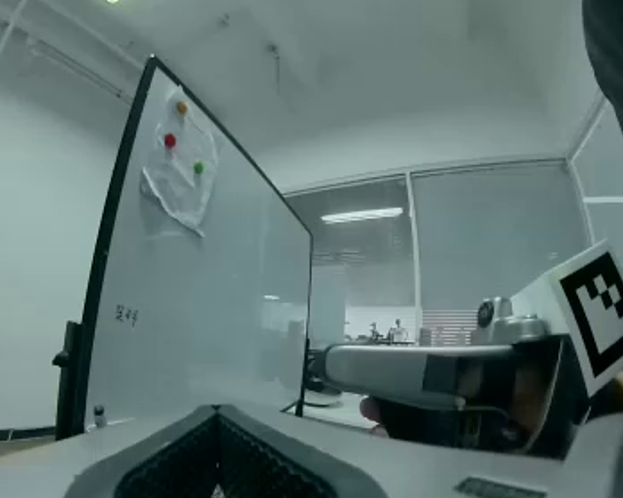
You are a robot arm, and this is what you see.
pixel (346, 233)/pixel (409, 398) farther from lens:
pixel (346, 233)
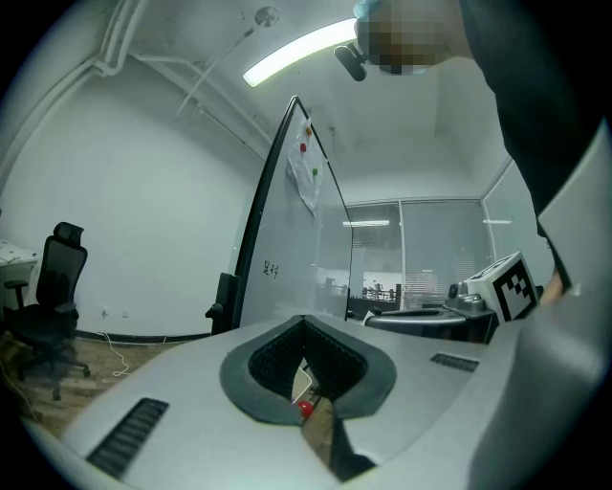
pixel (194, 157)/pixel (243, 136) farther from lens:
pixel (243, 136)
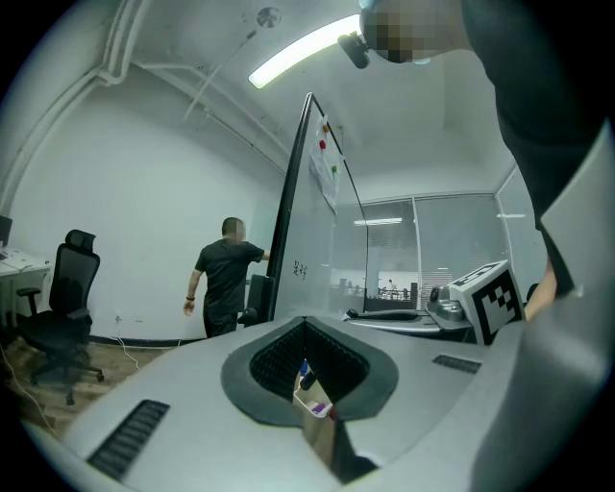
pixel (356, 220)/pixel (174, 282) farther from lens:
pixel (174, 282)
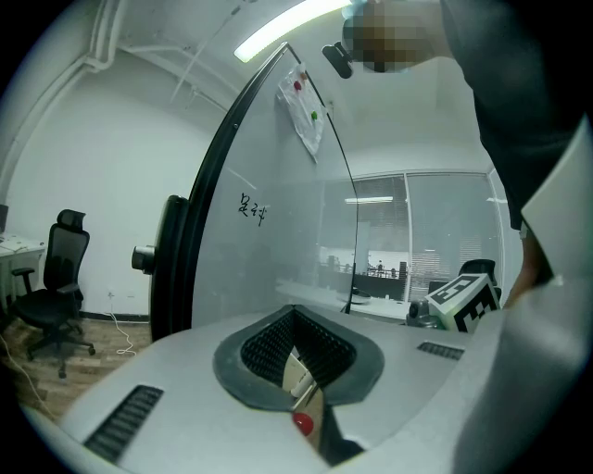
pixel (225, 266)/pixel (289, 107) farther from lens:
pixel (289, 107)
